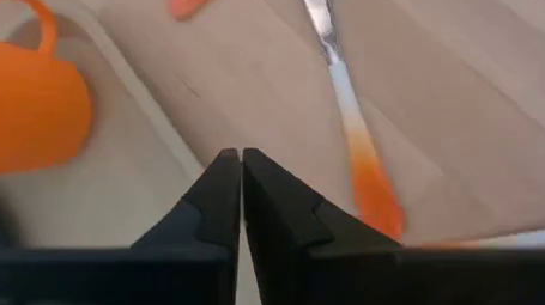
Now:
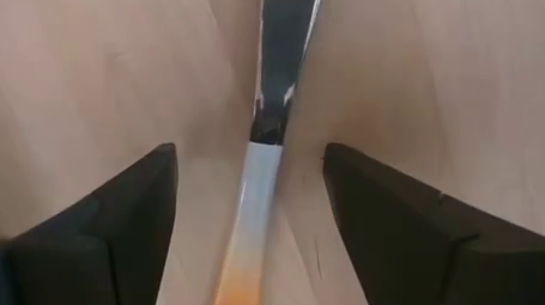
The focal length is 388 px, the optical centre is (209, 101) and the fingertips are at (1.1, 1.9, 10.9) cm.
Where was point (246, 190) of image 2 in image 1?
[337, 87]
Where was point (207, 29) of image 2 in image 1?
[292, 36]
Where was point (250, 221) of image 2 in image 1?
[346, 102]
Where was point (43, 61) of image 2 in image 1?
[229, 81]
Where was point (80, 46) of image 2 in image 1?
[242, 67]
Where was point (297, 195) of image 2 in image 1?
[361, 79]
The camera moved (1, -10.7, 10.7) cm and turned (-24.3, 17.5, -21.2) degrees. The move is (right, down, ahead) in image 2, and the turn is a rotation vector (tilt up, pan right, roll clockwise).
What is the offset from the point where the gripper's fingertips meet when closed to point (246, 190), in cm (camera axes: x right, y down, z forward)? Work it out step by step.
Match in image 1: (337, 87)
Lens distortion: small
Corrected for the turn = (337, 87) rotated by (24.3, -17.5, 21.2) degrees = (248, -53)
Shift in y = -53 - 190 = -243 px
Pixels from centre = -53 - 101 = -154 px
Depth = (focal length · move down - pixels from centre · move ahead) / shift = (388 · (-10.7) - (-154) · 10.7) / (-243) = (-4151.6 - (-1647.8)) / (-243) = -2503.8 / (-243) = 10.3 cm
Right of the camera = (x - centre x) · depth / focal length = (246 - 209) · 10.3 / 388 = 1.0 cm
Down from the camera = (y - centre y) · depth / focal length = (190 - 101) · 10.3 / 388 = 2.4 cm
Offset = (right, down, depth) - fingertips = (1.0, 2.4, 10.3) - (1.1, 1.9, 10.9) = (-0.1, 0.5, -0.6) cm
Between the fingers? yes
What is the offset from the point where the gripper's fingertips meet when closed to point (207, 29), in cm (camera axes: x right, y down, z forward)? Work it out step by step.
Match in image 1: (292, 36)
Lens distortion: small
Corrected for the turn = (292, 36) rotated by (24.3, -17.5, 21.2) degrees = (231, -131)
Shift in y = -131 - 29 = -160 px
Pixels from centre = -131 - 101 = -232 px
Depth = (focal length · move down - pixels from centre · move ahead) / shift = (388 · (-10.7) - (-232) · 10.7) / (-160) = (-4151.6 - (-2482.4)) / (-160) = -1669.2 / (-160) = 10.4 cm
Right of the camera = (x - centre x) · depth / focal length = (207 - 209) · 10.4 / 388 = -0.1 cm
Down from the camera = (y - centre y) · depth / focal length = (29 - 101) · 10.4 / 388 = -1.9 cm
Offset = (right, down, depth) - fingertips = (-0.1, -1.9, 10.4) - (1.1, 1.9, 10.9) = (-1.2, -3.8, -0.5) cm
Between the fingers? no
